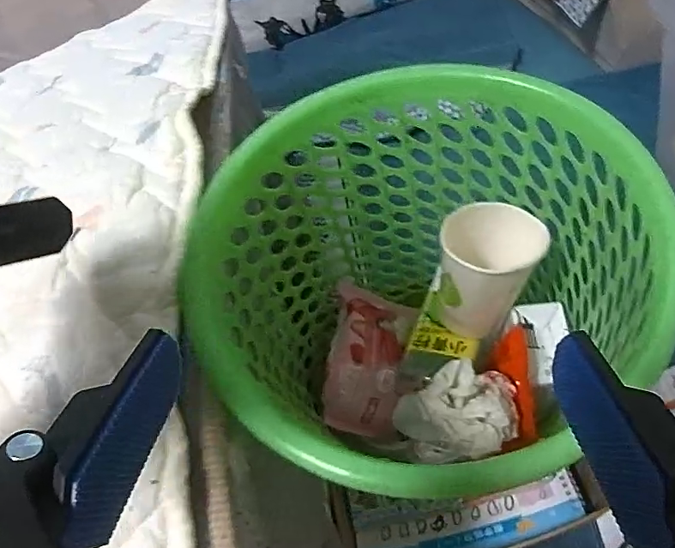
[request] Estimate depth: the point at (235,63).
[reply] About 0.485 meters.
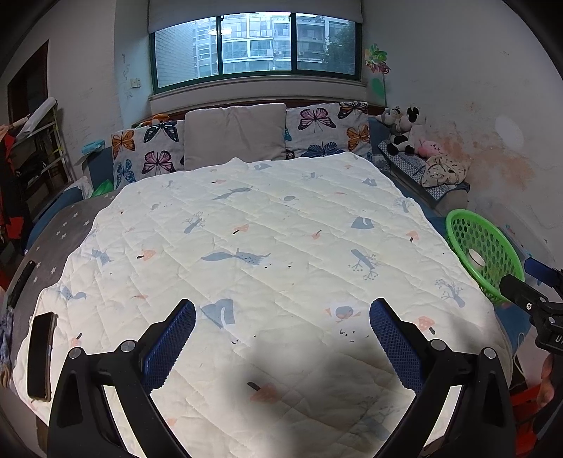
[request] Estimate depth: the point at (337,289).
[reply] About 0.272 meters.
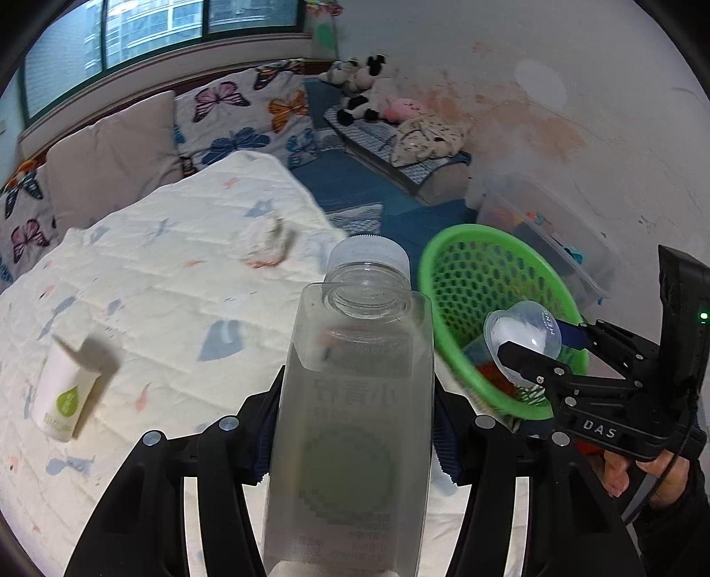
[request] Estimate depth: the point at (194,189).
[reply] About 0.358 meters.
